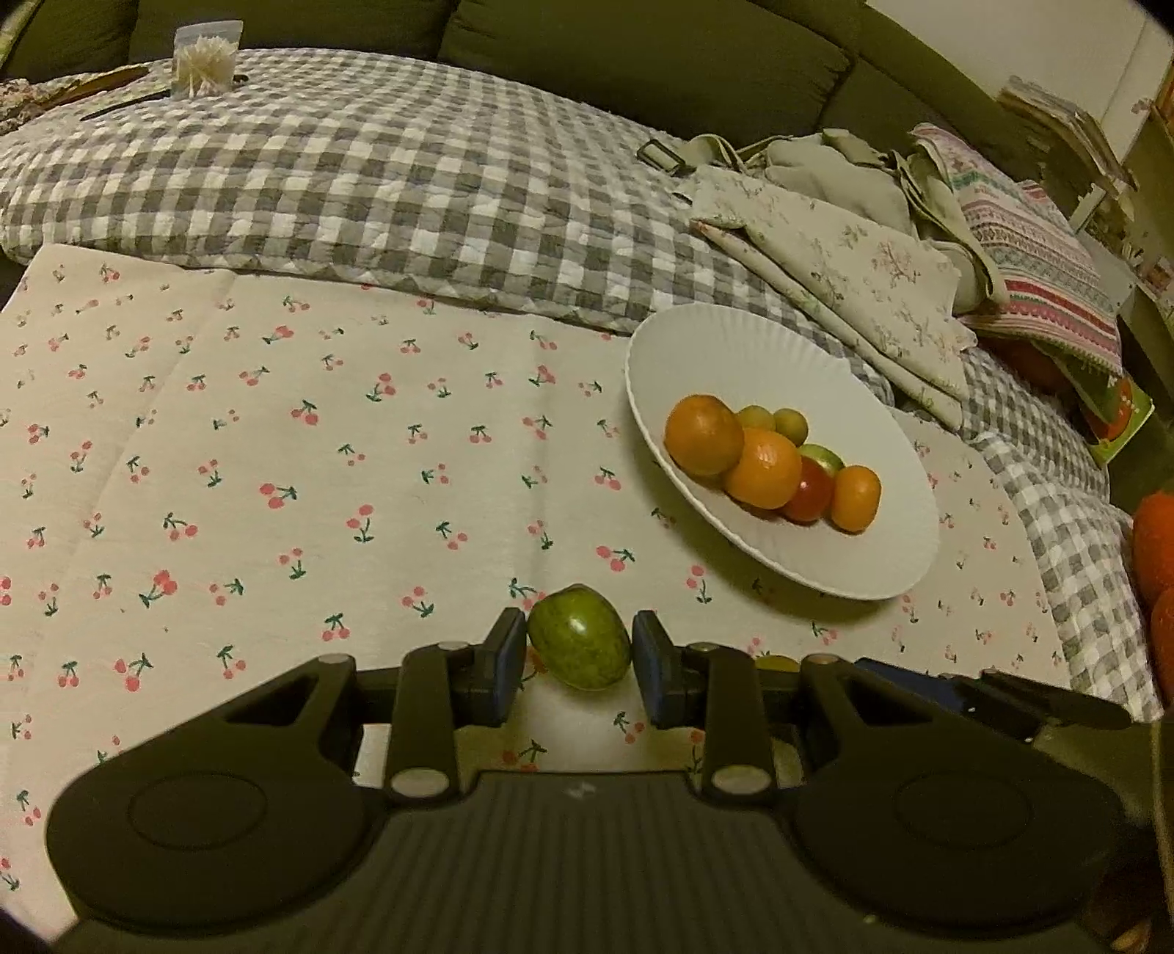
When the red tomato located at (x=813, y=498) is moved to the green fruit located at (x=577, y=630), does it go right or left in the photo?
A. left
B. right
A. left
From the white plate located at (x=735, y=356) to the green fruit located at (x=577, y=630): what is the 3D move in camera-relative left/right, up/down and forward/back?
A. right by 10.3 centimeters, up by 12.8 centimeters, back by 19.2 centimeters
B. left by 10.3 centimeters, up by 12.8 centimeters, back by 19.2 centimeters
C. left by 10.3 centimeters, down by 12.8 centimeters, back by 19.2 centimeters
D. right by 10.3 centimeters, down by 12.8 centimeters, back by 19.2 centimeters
C. left by 10.3 centimeters, down by 12.8 centimeters, back by 19.2 centimeters
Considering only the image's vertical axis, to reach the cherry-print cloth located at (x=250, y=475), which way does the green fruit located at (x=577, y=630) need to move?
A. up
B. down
A. up
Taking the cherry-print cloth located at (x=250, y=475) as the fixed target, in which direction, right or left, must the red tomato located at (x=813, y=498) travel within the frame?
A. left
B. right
A. left
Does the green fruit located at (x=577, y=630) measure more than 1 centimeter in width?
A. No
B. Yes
B. Yes
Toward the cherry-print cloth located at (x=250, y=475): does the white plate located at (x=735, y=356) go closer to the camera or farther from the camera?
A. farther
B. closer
B. closer
